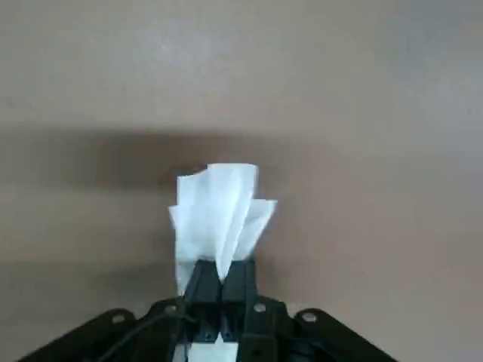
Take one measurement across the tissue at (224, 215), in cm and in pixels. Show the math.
True size: about 5.0 cm
Edge pixels: (219, 164), (229, 266)
Size in the image = sqrt((229 - 219)^2 + (266 - 164)^2) = 102 px
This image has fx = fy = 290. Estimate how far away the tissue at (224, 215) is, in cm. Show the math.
Distance = focal length * true size / size in the image = 290 * 5.0 / 102 = 14.2 cm
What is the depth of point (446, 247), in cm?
20.3
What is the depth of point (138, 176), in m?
0.153
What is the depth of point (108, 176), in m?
0.151
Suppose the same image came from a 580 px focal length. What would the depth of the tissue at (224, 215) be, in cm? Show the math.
Distance = focal length * true size / size in the image = 580 * 5.0 / 102 = 28.4 cm
